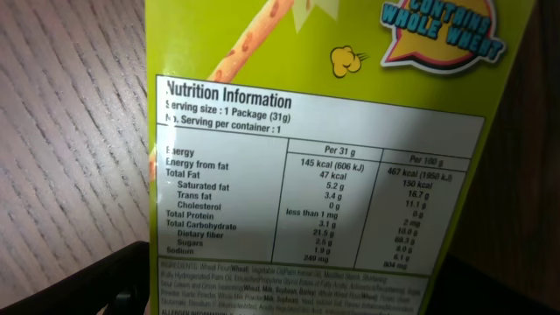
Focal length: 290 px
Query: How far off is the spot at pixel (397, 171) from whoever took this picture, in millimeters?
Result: roughly 67mm
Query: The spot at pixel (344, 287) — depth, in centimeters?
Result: roughly 7.7cm
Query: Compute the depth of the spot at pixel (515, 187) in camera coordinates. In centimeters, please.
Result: roughly 9.6cm
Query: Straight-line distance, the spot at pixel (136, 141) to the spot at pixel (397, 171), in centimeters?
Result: roughly 7.8cm
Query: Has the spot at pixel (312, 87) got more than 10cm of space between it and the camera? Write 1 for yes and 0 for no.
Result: 0
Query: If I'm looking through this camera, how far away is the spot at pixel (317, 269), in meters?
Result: roughly 0.075m
